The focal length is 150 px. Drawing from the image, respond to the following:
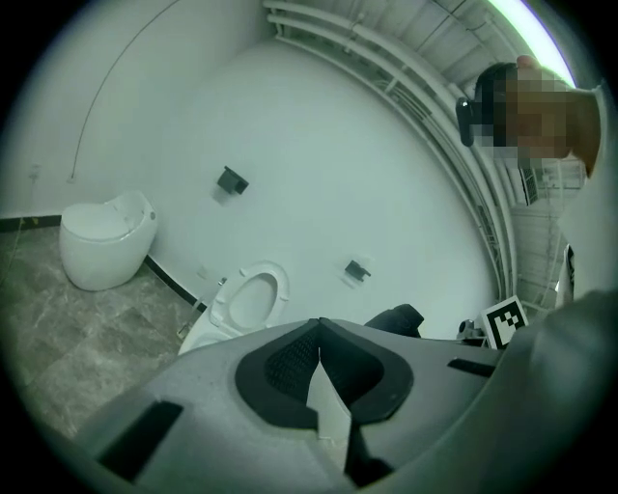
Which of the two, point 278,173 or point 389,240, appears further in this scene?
point 389,240

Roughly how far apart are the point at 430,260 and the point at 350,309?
37.89 inches

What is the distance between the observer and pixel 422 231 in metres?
1.20

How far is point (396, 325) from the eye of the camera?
0.586 ft

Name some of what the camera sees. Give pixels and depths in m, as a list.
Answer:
- toilet (240, 304): 0.710 m

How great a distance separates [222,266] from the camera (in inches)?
38.96

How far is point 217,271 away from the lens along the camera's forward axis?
98.8 centimetres

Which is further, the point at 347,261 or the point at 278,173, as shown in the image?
the point at 347,261

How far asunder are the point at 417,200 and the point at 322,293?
1203 millimetres

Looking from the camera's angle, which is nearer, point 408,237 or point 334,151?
point 334,151

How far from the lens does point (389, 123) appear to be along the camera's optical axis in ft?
3.30

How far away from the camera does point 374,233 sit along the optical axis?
1133 mm

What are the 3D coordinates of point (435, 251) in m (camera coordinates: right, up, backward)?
(1.246, -0.043, -1.255)

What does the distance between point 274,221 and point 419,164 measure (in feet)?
4.65

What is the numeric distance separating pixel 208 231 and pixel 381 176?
1.43 meters

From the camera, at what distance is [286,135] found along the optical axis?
92.6cm

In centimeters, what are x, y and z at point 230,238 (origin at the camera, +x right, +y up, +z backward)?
(-60.6, 6.1, -97.6)

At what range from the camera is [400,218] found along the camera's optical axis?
1.15 m
